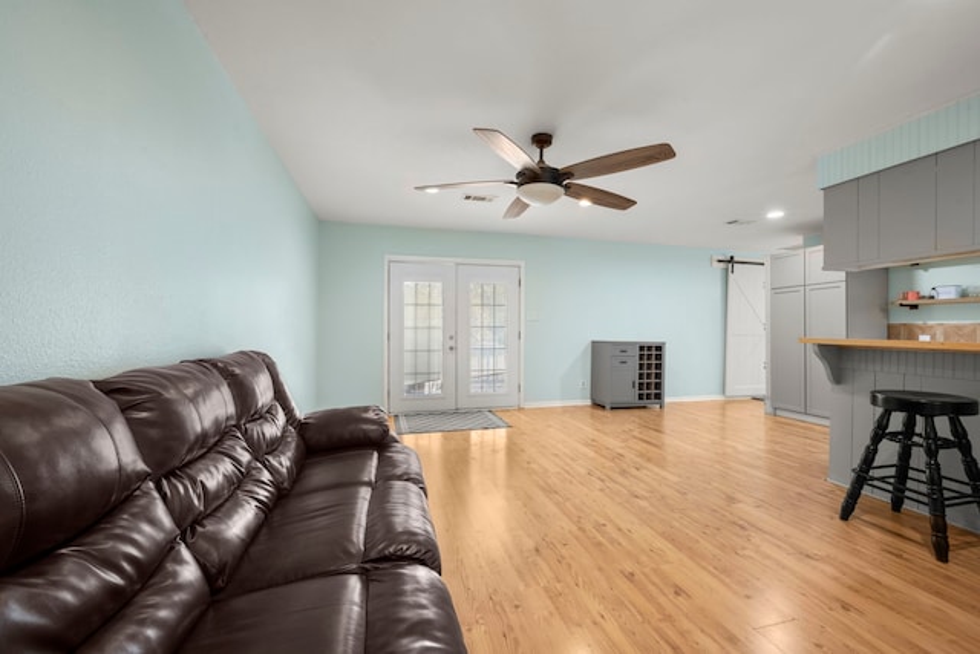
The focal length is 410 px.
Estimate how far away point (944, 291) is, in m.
3.084
